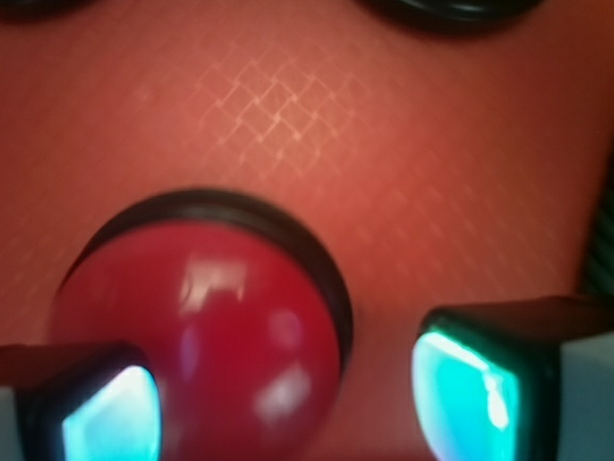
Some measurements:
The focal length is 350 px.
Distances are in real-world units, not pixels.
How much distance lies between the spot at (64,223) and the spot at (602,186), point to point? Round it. approximately 18 centimetres
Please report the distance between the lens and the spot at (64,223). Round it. approximately 11 centimetres
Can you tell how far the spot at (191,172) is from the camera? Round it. approximately 11 centimetres
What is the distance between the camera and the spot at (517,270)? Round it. approximately 12 centimetres
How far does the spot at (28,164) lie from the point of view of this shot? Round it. approximately 10 centimetres
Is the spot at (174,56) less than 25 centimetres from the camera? yes
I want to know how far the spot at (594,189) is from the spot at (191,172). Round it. approximately 14 centimetres
